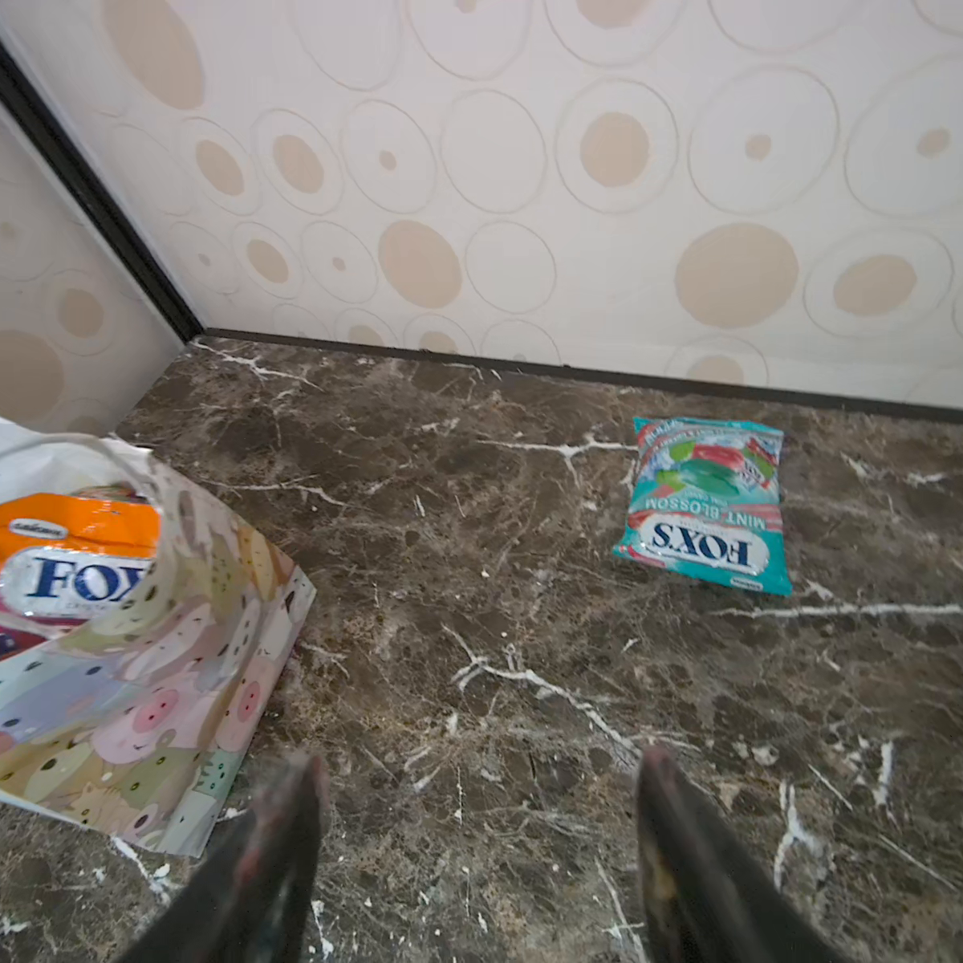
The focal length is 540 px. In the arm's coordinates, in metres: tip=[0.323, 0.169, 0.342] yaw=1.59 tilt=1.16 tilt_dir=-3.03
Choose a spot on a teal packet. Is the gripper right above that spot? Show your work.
Teal packet: at (704, 516)
Spot straight below the gripper: (580, 900)
Error right in the image ≈ 0.132 m
Error up in the image ≈ 0.230 m
Image right, in the arm's axes = (cos(yaw), sin(yaw)) = (cos(1.59), sin(1.59)) = (-0.019, 1.000)
Image up, in the arm's axes = (-sin(yaw), cos(yaw)) = (-1.000, -0.019)
Move = error right × image right + error up × image up = 0.132 × (-0.019, 1.000) + 0.230 × (-1.000, -0.019) = (-0.233, 0.128) m
New position = tip + move = (0.323, 0.169) + (-0.233, 0.128) = (0.090, 0.297) m
Distance to move = √((-0.233)² + 0.128²) = 0.266 m
Lined up (within 0.02 m)? 0.266 ≥ 0.02, so no
